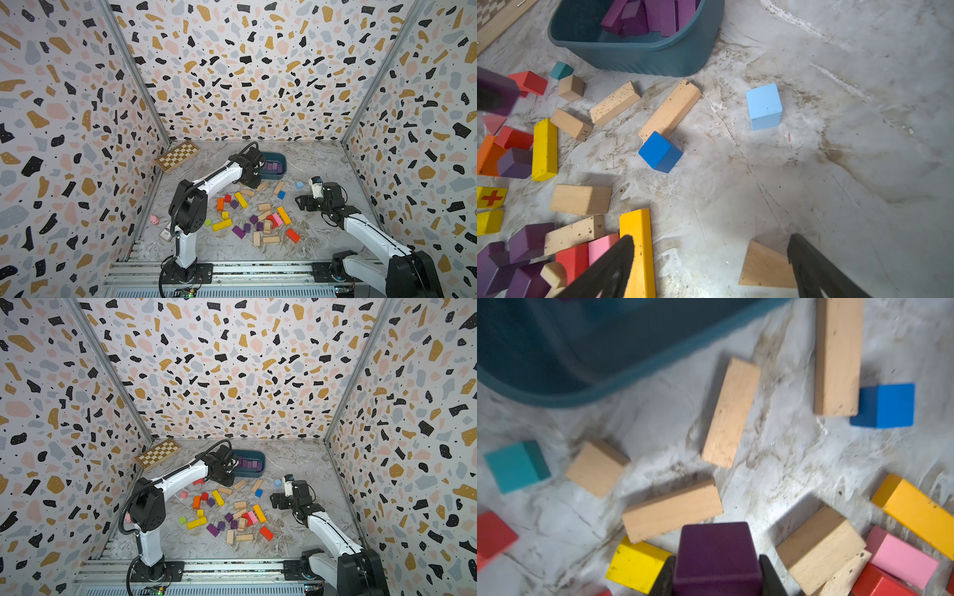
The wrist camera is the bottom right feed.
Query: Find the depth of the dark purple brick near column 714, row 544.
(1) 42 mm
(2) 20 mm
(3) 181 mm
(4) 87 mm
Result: 4
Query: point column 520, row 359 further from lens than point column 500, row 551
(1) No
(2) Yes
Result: 1
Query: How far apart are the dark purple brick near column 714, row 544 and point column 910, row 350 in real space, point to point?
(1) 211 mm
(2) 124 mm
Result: 1
